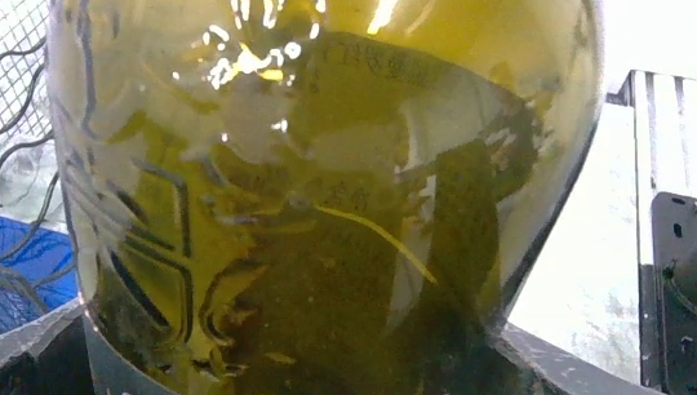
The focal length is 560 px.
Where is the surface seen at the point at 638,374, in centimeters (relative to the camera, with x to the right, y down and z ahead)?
(20.4, 12.6, 40.0)

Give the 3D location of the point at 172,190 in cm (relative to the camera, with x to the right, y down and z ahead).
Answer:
(-2.1, -0.1, 6.4)

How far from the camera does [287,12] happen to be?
0.196ft

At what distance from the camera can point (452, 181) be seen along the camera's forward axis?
0.220ft

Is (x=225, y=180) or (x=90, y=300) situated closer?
(x=225, y=180)

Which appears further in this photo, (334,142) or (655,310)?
(655,310)

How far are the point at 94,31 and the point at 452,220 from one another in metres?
0.05

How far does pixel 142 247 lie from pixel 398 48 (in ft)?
0.13

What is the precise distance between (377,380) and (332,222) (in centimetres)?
2.8

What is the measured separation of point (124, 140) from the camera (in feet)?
0.21

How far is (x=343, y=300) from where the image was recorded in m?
0.07

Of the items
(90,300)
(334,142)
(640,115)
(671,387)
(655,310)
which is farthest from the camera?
(640,115)

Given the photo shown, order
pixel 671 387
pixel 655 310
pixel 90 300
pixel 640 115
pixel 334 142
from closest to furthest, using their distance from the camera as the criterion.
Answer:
pixel 334 142 → pixel 90 300 → pixel 671 387 → pixel 655 310 → pixel 640 115

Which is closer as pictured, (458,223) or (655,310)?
(458,223)

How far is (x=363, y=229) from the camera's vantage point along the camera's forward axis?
0.07 meters

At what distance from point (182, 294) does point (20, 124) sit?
22.57 inches

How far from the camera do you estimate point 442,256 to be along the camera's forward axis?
0.07 metres

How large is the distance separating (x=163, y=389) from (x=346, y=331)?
0.03 m

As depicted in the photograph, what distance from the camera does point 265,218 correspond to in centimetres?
6.4

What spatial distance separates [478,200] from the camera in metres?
0.07

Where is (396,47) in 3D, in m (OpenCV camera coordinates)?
(0.005, -0.016, 0.062)

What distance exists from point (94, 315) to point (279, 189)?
1.70 inches

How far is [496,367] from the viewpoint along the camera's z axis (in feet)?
0.34
